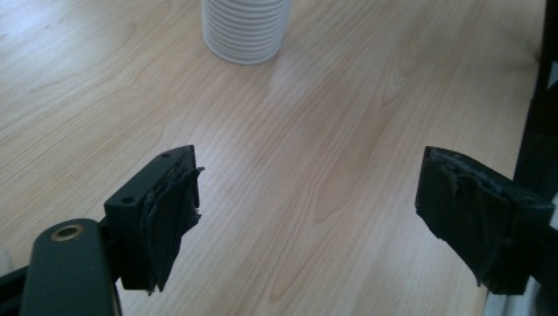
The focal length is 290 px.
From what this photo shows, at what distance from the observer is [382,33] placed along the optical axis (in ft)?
0.978

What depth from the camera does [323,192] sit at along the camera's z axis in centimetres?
20.8

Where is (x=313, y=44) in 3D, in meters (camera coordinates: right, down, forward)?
(0.035, -0.109, 0.274)

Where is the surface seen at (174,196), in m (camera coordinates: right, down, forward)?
(-0.029, 0.011, 0.079)

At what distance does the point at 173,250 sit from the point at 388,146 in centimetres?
20.0

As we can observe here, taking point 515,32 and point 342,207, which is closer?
point 342,207

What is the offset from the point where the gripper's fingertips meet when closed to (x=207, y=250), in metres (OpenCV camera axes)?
(-0.055, 0.052, 0.066)

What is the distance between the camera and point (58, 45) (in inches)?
8.97

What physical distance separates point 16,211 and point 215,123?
134mm

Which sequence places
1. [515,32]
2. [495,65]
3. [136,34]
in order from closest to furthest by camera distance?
[136,34] → [495,65] → [515,32]

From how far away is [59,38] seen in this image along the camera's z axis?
23.1cm

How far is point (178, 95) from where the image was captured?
0.225 meters

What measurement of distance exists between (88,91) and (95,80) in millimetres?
11

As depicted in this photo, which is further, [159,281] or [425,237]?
[425,237]

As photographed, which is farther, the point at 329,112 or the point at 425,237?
the point at 329,112

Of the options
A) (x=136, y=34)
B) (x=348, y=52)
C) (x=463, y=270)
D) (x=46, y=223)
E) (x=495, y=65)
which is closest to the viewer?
(x=46, y=223)

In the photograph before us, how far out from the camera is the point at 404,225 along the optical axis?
207mm

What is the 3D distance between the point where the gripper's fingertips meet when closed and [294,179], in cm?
9.7

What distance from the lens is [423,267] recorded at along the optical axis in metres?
0.195

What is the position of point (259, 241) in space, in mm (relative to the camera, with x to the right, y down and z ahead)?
(-12, 55, 186)

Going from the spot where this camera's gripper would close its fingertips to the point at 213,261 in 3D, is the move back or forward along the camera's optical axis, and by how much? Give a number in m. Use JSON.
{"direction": "forward", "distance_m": 0.064}

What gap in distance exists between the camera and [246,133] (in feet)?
0.720

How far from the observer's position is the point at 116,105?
0.696 ft

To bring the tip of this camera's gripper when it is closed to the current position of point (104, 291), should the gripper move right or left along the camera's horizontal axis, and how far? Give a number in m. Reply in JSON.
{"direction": "left", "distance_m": 0.041}

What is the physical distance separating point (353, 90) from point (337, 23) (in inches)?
3.45

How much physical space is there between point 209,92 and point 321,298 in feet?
0.562

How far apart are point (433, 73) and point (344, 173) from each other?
6.23 inches
